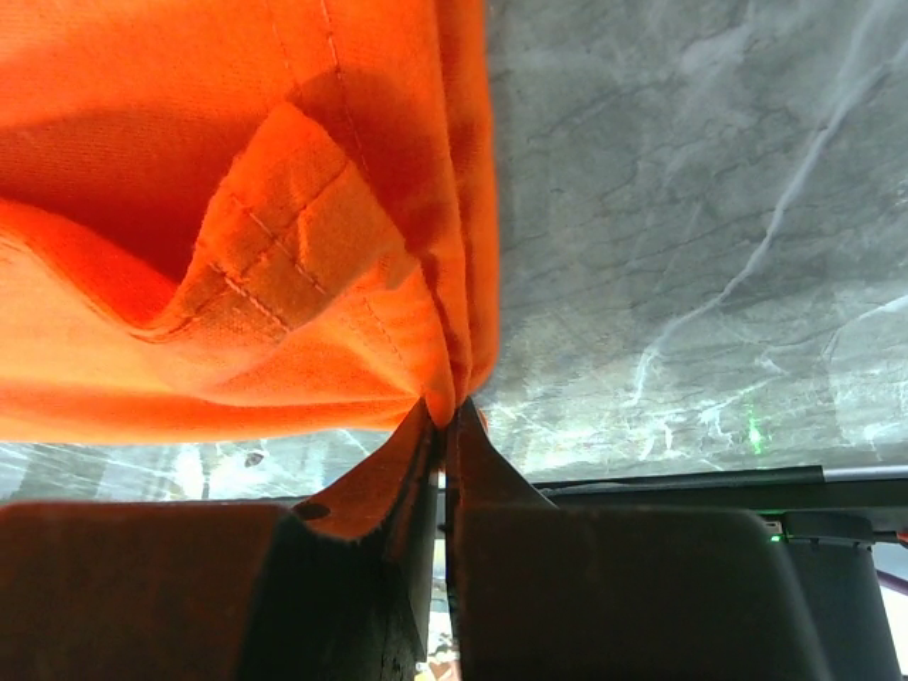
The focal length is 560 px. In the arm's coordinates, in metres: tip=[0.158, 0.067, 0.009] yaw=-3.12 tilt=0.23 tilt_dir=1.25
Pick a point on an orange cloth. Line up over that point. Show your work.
Orange cloth: pixel (250, 240)
Going straight down, the gripper lands at: (445, 406)
Gap right in the image ≈ -0.019 m
Gap up in the image ≈ 0.085 m
Image right, in the arm's axes = (cos(yaw), sin(yaw)) = (cos(-3.12), sin(-3.12)) = (-1.000, -0.022)
Image up, in the arm's axes = (-sin(yaw), cos(yaw)) = (0.022, -1.000)
Move = gap right * image right + gap up * image up = -0.019 * (-1.000, -0.022) + 0.085 * (0.022, -1.000) = (0.021, -0.085) m
Target = tip + move = (0.158, 0.067) + (0.021, -0.085) = (0.179, -0.018) m
Length of the move = sqrt(0.021^2 + (-0.085)^2) = 0.088 m
Lined up already (within 0.02 m)? 0.088 >= 0.02, so no
